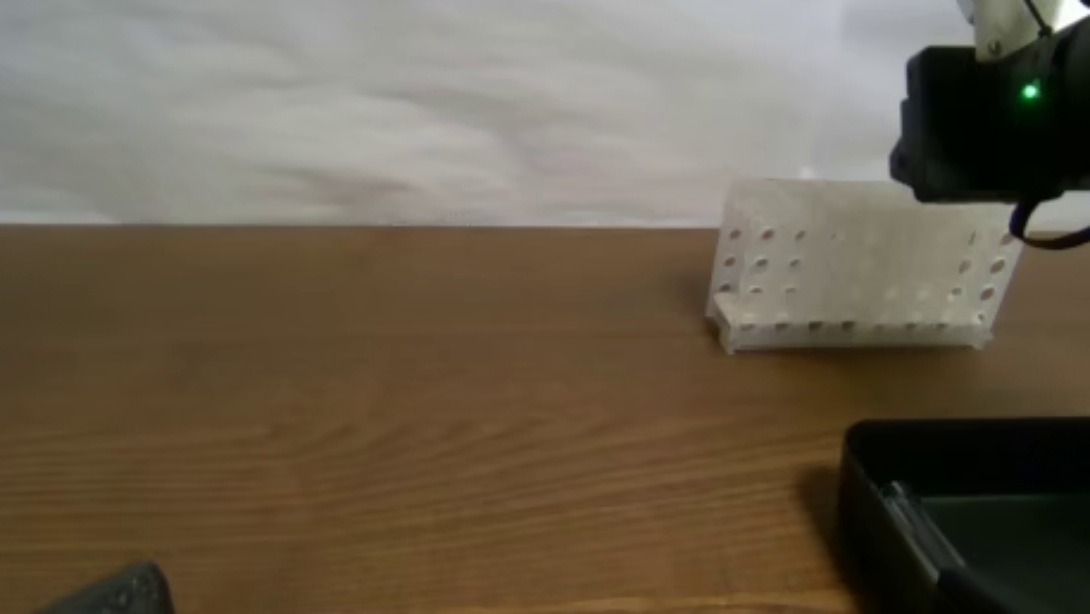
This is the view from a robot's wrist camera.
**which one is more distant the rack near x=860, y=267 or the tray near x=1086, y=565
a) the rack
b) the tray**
a)

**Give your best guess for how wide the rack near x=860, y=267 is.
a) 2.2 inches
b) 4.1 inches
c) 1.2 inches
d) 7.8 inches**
b)

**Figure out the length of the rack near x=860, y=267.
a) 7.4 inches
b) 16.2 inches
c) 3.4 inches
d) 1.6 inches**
a)

